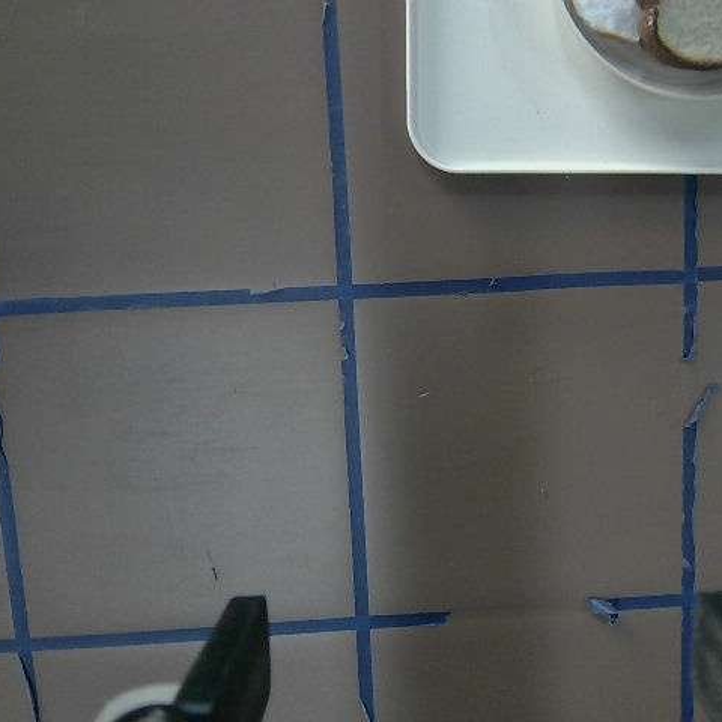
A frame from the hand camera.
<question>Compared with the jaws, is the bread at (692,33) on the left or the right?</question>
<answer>Right</answer>
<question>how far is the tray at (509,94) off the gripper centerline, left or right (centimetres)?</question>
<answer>Right by 4.7 cm</answer>
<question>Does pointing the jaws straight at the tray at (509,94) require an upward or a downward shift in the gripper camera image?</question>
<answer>Up</answer>
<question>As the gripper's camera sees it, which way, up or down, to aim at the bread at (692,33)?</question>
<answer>Up</answer>
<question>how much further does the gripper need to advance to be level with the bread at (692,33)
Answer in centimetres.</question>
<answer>28.6 cm</answer>
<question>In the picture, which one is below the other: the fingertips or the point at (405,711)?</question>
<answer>The point at (405,711)</answer>
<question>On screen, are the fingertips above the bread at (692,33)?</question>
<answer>No</answer>
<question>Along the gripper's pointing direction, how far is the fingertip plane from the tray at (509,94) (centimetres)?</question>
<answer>32.9 cm</answer>
